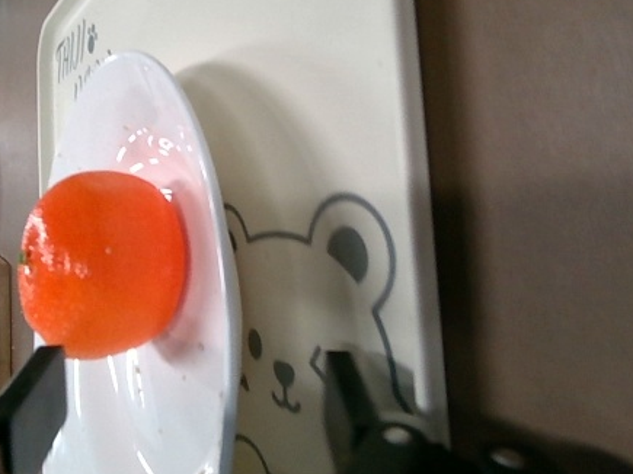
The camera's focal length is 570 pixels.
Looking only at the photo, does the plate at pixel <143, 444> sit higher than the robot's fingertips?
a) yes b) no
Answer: b
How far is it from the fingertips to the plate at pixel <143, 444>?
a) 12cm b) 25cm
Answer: a
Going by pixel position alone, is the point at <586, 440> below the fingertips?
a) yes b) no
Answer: a
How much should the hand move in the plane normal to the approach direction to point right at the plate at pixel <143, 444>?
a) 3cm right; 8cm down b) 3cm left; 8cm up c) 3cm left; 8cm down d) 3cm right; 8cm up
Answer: c
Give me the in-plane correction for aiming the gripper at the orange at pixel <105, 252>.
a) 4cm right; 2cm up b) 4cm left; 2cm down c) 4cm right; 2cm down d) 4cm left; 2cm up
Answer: d
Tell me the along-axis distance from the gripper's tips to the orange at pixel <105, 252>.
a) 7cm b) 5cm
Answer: b
